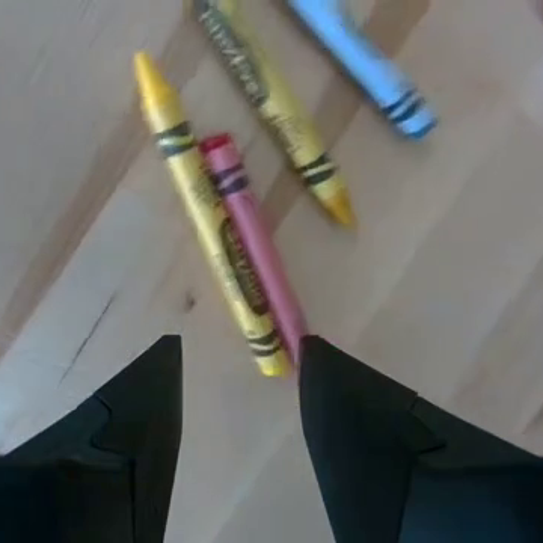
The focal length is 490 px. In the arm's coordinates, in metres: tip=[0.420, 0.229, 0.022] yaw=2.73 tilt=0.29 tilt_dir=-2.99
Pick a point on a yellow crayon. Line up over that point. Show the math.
Yellow crayon: pixel (219, 240)
Going straight down, the gripper lands at: (210, 323)
Error right in the image: about 0.000 m
Error up in the image: about 0.024 m
Image right, in the arm's axes = (cos(yaw), sin(yaw)) = (cos(2.73), sin(2.73)) = (-0.916, 0.400)
Image up, in the arm's axes = (-sin(yaw), cos(yaw)) = (-0.400, -0.916)
Move = error right * image right + error up * image up = 0.000 * (-0.916, 0.400) + 0.024 * (-0.400, -0.916) = (-0.010, -0.022) m
Target = tip + move = (0.420, 0.229) + (-0.010, -0.022) = (0.410, 0.207) m
Distance to move = sqrt((-0.010)^2 + (-0.022)^2) = 0.024 m
Already lined up (within 0.02 m)? 0.024 >= 0.02, so no
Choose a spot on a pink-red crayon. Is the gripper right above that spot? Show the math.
Pink-red crayon: pixel (222, 157)
Going straight down, the gripper lands at: (210, 323)
Error right in the image: about 0.001 m
Error up in the image: about 0.045 m
Image right, in the arm's axes = (cos(yaw), sin(yaw)) = (cos(2.73), sin(2.73)) = (-0.916, 0.400)
Image up, in the arm's axes = (-sin(yaw), cos(yaw)) = (-0.400, -0.916)
Move = error right * image right + error up * image up = 0.001 * (-0.916, 0.400) + 0.045 * (-0.400, -0.916) = (-0.019, -0.041) m
Target = tip + move = (0.420, 0.229) + (-0.019, -0.041) = (0.401, 0.188) m
Distance to move = sqrt((-0.019)^2 + (-0.041)^2) = 0.045 m
Lined up (within 0.02 m)? 0.045 >= 0.02, so no
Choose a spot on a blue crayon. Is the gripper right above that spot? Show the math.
Blue crayon: pixel (373, 70)
Going straight down, the gripper lands at: (210, 323)
Error right in the image: about 0.042 m
Error up in the image: about 0.068 m
Image right, in the arm's axes = (cos(yaw), sin(yaw)) = (cos(2.73), sin(2.73)) = (-0.916, 0.400)
Image up, in the arm's axes = (-sin(yaw), cos(yaw)) = (-0.400, -0.916)
Move = error right * image right + error up * image up = 0.042 * (-0.916, 0.400) + 0.068 * (-0.400, -0.916) = (-0.066, -0.045) m
Target = tip + move = (0.420, 0.229) + (-0.066, -0.045) = (0.354, 0.184) m
Distance to move = sqrt((-0.066)^2 + (-0.045)^2) = 0.080 m
Lined up (within 0.02 m)? 0.080 >= 0.02, so no
